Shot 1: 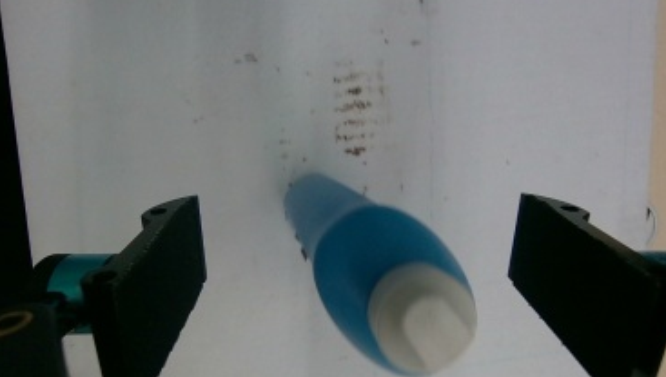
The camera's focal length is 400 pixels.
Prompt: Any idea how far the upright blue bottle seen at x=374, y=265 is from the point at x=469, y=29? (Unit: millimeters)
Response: 250mm

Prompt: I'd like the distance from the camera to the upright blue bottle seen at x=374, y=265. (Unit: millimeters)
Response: 134mm

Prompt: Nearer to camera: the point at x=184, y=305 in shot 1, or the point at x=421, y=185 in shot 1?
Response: the point at x=184, y=305 in shot 1

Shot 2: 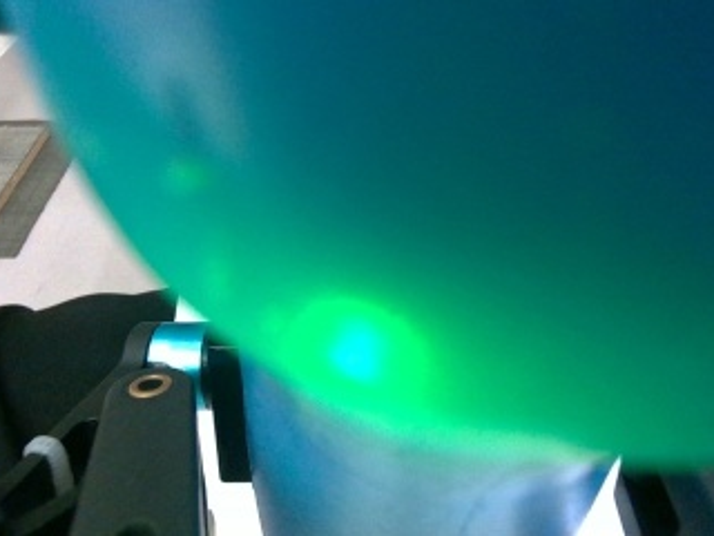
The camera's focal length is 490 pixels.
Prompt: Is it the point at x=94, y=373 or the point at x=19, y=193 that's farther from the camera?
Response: the point at x=19, y=193

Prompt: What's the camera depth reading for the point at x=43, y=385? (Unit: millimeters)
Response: 304mm

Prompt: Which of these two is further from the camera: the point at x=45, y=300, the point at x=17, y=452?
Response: the point at x=45, y=300

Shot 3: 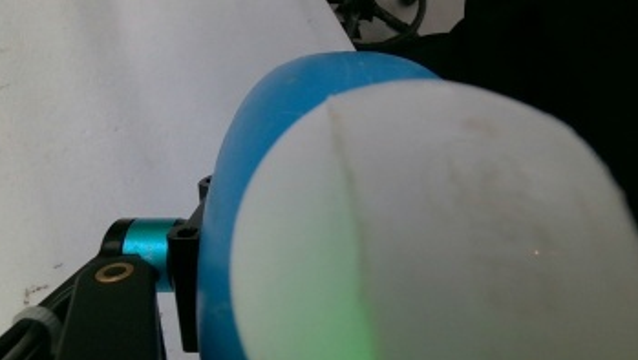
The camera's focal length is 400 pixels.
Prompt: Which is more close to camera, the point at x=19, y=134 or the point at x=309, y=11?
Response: the point at x=19, y=134

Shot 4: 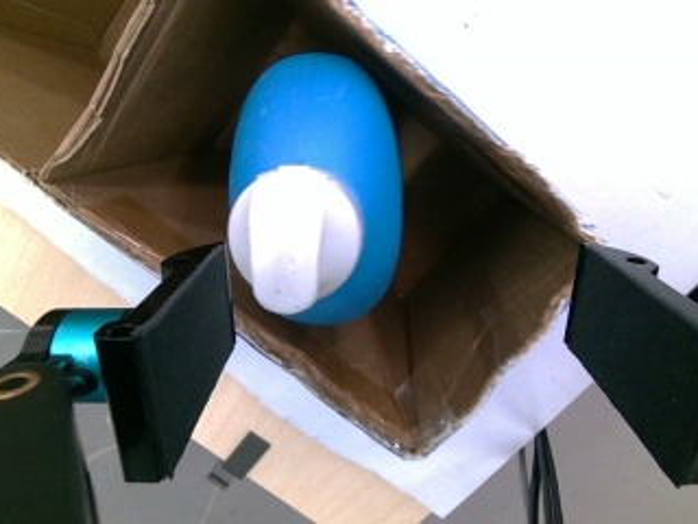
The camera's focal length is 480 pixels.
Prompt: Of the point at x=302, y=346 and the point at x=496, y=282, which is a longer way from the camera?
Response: the point at x=496, y=282

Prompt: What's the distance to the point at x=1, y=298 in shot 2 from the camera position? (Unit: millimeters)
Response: 994mm

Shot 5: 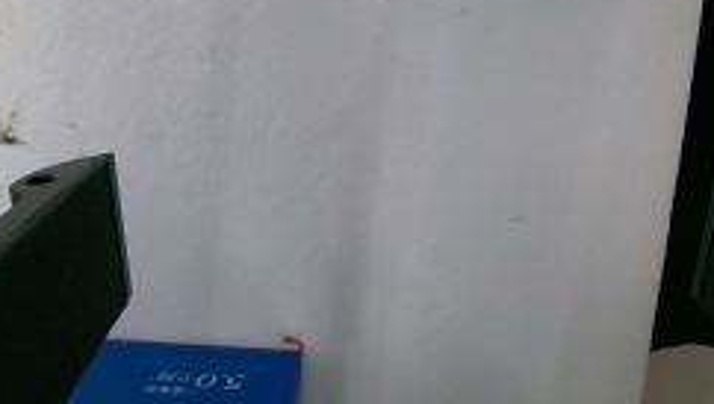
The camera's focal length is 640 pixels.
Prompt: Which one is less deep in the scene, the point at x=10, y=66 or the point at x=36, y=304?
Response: the point at x=36, y=304

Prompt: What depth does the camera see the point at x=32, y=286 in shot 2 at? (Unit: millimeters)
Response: 1020mm

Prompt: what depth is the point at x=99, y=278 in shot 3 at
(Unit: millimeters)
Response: 74mm

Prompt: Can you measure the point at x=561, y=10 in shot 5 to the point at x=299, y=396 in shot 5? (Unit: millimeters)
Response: 181mm

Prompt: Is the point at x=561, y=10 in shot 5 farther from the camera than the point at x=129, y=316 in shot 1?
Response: yes

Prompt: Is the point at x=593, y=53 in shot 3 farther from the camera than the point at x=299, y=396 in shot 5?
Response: yes

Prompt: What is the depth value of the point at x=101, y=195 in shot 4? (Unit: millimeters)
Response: 160mm

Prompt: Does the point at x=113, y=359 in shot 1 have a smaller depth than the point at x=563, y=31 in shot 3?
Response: yes

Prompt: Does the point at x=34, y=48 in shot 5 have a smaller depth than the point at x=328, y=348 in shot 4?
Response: no

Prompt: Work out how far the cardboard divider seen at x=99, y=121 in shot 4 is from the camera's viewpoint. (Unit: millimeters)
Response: 141mm

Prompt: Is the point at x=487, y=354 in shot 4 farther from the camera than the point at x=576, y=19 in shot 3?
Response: no

